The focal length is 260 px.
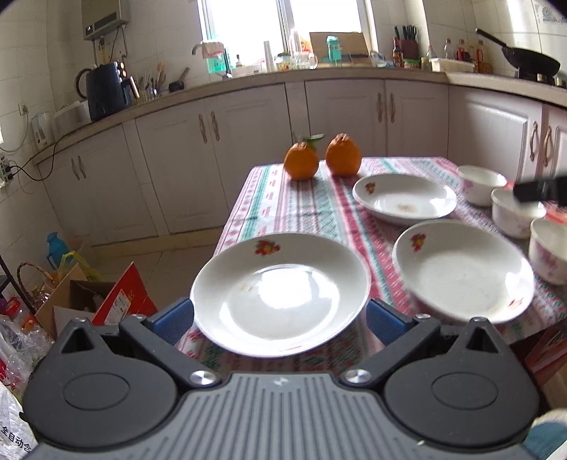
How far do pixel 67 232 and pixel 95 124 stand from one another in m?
0.841

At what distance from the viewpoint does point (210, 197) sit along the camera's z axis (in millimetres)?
1322

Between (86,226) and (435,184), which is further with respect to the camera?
(86,226)

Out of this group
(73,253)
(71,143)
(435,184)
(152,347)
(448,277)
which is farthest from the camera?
(71,143)

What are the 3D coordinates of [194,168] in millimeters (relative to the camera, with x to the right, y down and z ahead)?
(-431, -342, 1233)

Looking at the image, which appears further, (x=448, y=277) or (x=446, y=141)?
(x=446, y=141)

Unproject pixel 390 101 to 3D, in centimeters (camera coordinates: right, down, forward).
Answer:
(52.2, -65.0, 106.2)

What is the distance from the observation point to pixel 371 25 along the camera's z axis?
124.2 cm

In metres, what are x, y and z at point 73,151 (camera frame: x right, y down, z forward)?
(-1.190, -0.494, 1.110)

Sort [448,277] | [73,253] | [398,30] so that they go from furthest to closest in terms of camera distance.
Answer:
[398,30]
[73,253]
[448,277]

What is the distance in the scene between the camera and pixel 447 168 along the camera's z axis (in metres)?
0.576

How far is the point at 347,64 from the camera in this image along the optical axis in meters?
1.286

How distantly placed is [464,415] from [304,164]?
0.553m

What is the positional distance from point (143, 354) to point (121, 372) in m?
0.018

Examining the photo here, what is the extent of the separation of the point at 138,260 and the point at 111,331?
1.585 metres

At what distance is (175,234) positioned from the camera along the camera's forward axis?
1.428 m

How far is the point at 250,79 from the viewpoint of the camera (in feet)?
3.261

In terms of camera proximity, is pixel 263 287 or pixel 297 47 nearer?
pixel 263 287

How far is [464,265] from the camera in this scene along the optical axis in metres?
0.271

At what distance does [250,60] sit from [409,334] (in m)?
1.799

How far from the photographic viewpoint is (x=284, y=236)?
0.337 m

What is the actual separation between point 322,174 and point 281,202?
16.3 centimetres

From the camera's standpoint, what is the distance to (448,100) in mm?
1026
